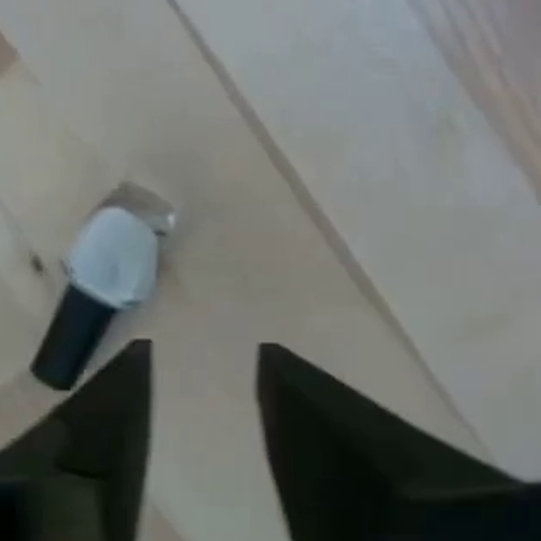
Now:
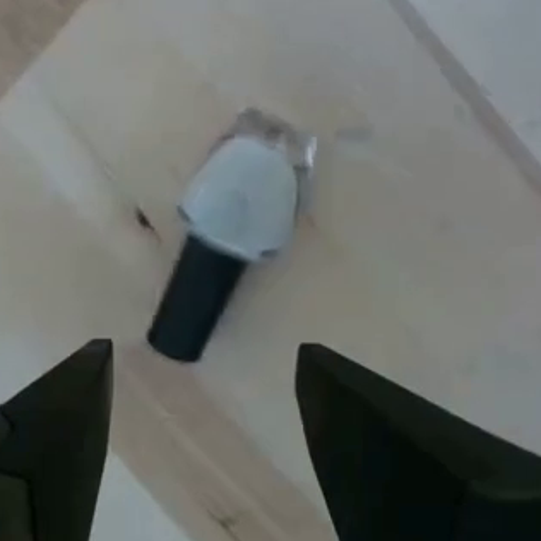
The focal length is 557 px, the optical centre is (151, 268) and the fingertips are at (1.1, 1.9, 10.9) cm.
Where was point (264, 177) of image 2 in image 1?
[130, 240]
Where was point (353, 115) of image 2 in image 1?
[208, 195]
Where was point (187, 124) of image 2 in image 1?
[77, 188]
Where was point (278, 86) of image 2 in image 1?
[151, 165]
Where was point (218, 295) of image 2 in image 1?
[90, 335]
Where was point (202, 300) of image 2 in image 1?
[77, 339]
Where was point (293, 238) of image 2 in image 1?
[154, 289]
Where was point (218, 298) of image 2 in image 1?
[90, 338]
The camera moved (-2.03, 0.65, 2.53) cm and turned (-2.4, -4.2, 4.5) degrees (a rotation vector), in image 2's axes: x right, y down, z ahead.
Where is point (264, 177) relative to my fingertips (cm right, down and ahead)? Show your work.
In image 1: (130, 240)
Lens distortion: small
With the camera's turn undone = (130, 240) rotated by (2.4, 4.2, -4.5) degrees = (168, 217)
Disparity in x = 168 - 264 = -96 px
Pixels from centre = 168 - 151 = 17 px
Depth = (focal length * move right - pixels from centre * move ahead) / disparity = (557 * (-2.03) - 17 * 2.53) / (-96) = (-1130.71 - 43.01) / (-96) = -1173.72 / (-96) = 12.2 cm
Right of the camera = (x - centre x) * depth / focal length = (264 - 151) * 12.2 / 557 = 2.5 cm
Down from the camera = (y - centre y) * depth / focal length = (177 - 268) * 12.2 / 557 = -2.0 cm
From the fingertips = (right, down, depth) - fingertips = (2.5, -2.0, 12.2) - (1.1, 1.9, 10.9) = (1.4, -3.9, 1.3) cm
Between the fingers? no
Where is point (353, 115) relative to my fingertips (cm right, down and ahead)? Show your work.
In image 1: (208, 195)
Lens distortion: small
With the camera's turn undone = (208, 195) rotated by (2.4, 4.2, -4.5) degrees = (243, 164)
Disparity in x = 243 - 353 = -110 px
Pixels from centre = 243 - 151 = 92 px
Depth = (focal length * move right - pixels from centre * move ahead) / disparity = (557 * (-2.03) - 92 * 2.53) / (-110) = (-1130.71 - 232.76) / (-110) = -1363.47 / (-110) = 12.4 cm
Right of the camera = (x - centre x) * depth / focal length = (353 - 151) * 12.4 / 557 = 4.5 cm
Down from the camera = (y - centre y) * depth / focal length = (115 - 268) * 12.4 / 557 = -3.4 cm
From the fingertips = (right, down, depth) - fingertips = (4.5, -3.4, 12.4) - (1.1, 1.9, 10.9) = (3.4, -5.3, 1.5) cm
Between the fingers? no
